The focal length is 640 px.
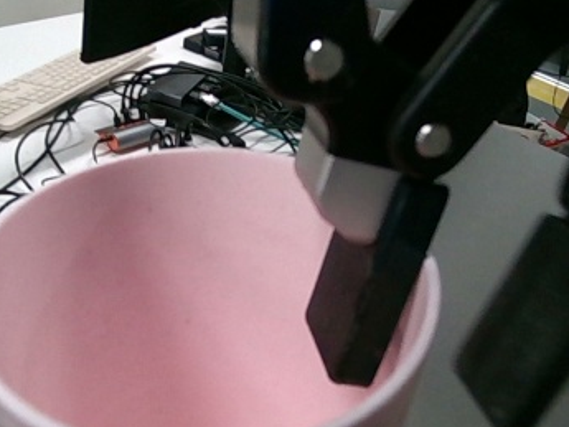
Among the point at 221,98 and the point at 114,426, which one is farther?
the point at 221,98

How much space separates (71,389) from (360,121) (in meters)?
0.075

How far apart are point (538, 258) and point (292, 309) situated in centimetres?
5.6

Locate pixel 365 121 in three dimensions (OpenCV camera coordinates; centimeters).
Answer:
(1.2, -1.4, 9.6)

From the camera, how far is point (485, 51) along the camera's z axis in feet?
0.309

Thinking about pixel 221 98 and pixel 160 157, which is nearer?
pixel 160 157

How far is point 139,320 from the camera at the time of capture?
131mm

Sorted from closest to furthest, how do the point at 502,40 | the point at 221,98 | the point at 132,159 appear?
the point at 502,40
the point at 132,159
the point at 221,98

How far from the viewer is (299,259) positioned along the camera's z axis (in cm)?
13.1

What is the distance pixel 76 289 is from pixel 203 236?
0.028m

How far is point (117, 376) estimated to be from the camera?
0.132 m

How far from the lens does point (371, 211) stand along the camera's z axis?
105 mm

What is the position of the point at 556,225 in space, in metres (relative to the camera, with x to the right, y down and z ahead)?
(0.059, 0.003, 0.141)

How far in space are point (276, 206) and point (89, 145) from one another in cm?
90.9

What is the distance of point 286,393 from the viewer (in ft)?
0.472

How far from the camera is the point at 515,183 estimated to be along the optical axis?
43.95 inches

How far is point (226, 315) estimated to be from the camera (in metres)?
0.139

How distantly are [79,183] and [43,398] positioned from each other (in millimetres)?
39

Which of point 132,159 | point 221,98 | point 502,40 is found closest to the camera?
point 502,40

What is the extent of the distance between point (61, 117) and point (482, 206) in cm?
69.1

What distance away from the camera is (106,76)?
114.0 cm

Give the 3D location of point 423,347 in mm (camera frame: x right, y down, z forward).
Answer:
(19, 19, 89)

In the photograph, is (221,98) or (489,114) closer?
(489,114)
